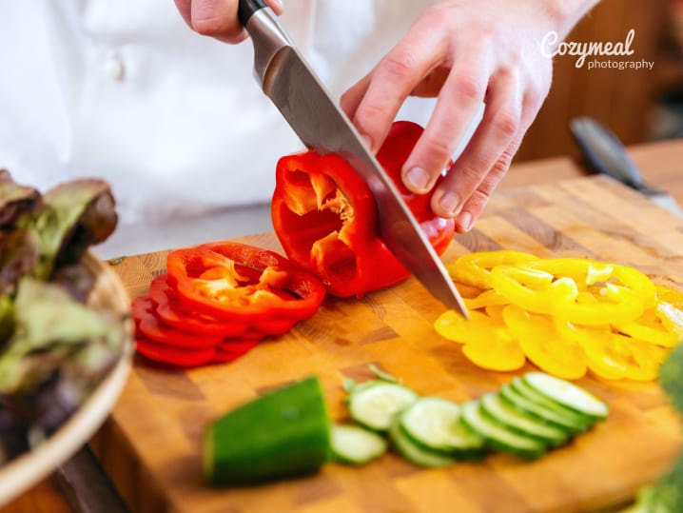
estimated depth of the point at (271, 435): 60 cm.
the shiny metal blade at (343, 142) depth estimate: 73 cm.
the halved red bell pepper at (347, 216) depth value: 75 cm.
